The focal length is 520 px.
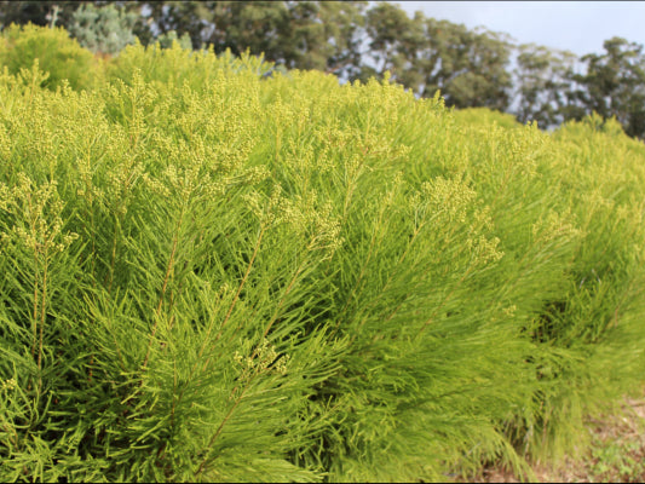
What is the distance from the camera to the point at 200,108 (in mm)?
2156

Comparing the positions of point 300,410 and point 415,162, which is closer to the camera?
point 300,410

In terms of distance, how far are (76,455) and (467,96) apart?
42.4m

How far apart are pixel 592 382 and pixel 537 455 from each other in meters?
1.02

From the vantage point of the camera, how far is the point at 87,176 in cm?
159

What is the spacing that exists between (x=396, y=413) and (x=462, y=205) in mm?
998

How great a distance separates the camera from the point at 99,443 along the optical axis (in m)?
1.94

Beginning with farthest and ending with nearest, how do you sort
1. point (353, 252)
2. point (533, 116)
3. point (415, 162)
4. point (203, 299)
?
point (533, 116), point (415, 162), point (353, 252), point (203, 299)

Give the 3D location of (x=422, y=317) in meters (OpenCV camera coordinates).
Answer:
(0.41, 0.31, 2.14)

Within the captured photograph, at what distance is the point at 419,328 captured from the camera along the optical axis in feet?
7.01

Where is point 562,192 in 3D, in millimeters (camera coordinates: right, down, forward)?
(1722, -352, 3722)

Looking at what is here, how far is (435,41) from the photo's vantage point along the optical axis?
1692 inches

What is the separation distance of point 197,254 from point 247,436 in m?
0.62

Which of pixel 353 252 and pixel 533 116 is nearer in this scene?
pixel 353 252

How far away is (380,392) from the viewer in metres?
2.23

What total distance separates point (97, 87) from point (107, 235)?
5.54 feet

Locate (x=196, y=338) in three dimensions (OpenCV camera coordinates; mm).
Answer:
(-377, 288, 1557)

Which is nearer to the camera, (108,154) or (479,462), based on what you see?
(108,154)

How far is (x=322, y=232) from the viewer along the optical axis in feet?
5.27

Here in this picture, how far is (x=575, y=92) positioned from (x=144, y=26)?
31.1 meters

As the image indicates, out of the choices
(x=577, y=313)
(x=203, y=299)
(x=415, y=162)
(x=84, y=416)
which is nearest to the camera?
(x=203, y=299)

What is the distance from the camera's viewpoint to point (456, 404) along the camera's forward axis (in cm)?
239

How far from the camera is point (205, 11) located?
36.2 metres
